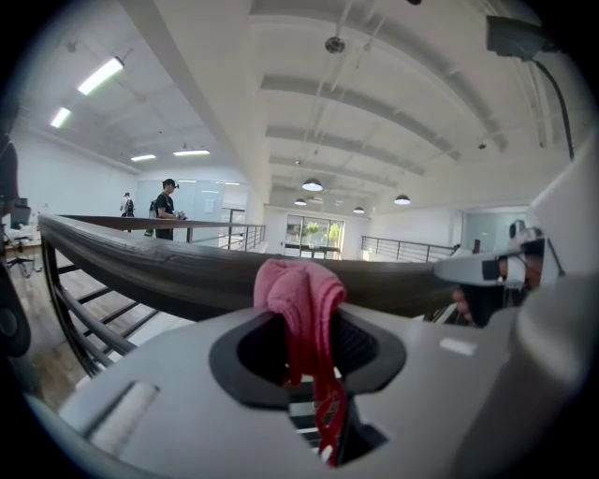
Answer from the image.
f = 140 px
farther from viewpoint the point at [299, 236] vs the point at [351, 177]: the point at [299, 236]
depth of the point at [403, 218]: 5.06 metres
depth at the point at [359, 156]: 4.06 metres
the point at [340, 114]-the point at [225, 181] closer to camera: the point at [340, 114]
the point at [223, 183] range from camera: 4.24 metres
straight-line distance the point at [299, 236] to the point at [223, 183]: 4.50 metres
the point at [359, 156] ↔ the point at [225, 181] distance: 4.55 metres
